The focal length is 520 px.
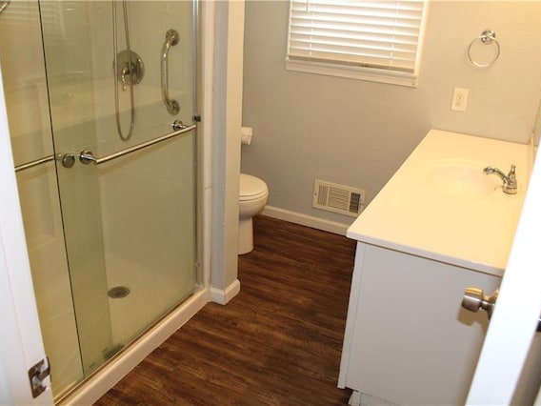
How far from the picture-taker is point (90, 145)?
79.3 inches

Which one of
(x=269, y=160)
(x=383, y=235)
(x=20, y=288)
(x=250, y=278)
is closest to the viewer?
(x=20, y=288)

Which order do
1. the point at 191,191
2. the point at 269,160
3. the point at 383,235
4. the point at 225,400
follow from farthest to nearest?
the point at 269,160, the point at 191,191, the point at 225,400, the point at 383,235

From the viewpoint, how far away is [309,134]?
348cm

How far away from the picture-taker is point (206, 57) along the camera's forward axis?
233cm

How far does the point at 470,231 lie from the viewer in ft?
6.04

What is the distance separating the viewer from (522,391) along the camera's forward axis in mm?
921

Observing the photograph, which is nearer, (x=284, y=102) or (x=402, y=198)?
(x=402, y=198)

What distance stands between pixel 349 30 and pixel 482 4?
2.47 feet

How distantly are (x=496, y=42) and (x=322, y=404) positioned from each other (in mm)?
2064

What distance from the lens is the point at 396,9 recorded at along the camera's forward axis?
9.75ft

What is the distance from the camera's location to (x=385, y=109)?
320 centimetres

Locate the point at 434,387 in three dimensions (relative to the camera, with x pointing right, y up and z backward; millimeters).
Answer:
(597, -670, -1894)

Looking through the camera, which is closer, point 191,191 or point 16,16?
point 16,16

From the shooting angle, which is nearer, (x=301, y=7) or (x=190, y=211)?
(x=190, y=211)

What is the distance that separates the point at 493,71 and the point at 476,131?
0.34 metres

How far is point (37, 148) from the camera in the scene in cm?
203

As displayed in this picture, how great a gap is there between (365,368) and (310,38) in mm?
2090

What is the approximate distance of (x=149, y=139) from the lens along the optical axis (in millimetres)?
2349

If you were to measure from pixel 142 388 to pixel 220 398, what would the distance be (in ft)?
1.09

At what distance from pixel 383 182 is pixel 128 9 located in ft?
6.17

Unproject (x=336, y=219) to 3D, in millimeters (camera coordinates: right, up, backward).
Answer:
(459, -116, -3615)

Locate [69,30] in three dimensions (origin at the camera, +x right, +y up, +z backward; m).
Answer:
(-0.72, 0.61, -1.87)
